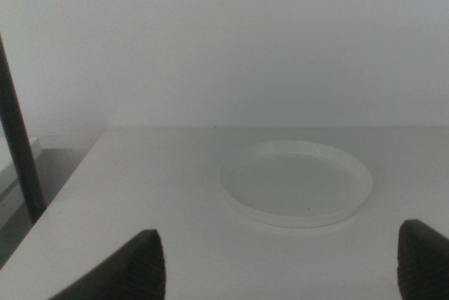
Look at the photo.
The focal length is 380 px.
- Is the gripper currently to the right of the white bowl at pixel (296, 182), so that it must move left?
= No.
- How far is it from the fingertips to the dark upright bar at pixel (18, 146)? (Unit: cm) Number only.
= 39.1
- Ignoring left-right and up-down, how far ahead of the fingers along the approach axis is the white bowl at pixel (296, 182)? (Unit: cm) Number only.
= 33.6
